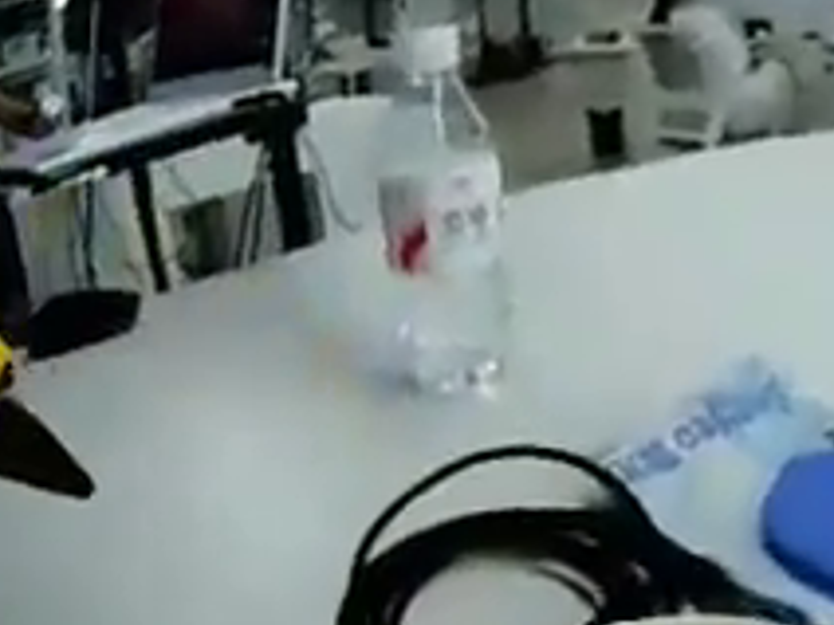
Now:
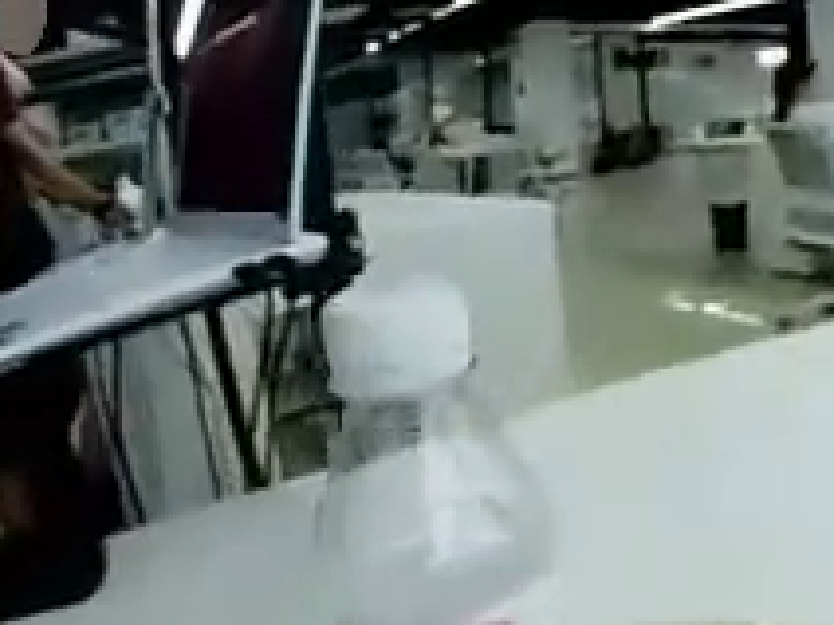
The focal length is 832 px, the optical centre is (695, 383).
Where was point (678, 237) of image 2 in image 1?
[557, 144]
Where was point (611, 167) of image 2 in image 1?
[491, 79]
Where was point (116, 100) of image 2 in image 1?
[17, 26]
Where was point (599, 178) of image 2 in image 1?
[479, 90]
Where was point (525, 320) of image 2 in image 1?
hidden
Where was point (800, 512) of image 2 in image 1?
[636, 244]
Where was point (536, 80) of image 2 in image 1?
out of view
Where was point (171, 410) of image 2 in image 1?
hidden
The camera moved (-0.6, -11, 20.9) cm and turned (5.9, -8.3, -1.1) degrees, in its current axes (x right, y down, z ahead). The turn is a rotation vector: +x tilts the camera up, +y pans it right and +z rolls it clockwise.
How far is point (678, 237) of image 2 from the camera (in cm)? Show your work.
Match in image 1: (557, 144)
Lens distortion: too large to triangulate
Depth by eye ≈ 536.9 cm
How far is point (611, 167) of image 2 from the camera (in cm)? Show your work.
Match in image 1: (491, 79)
Lens distortion: too large to triangulate
Depth by eye ≈ 554.4 cm
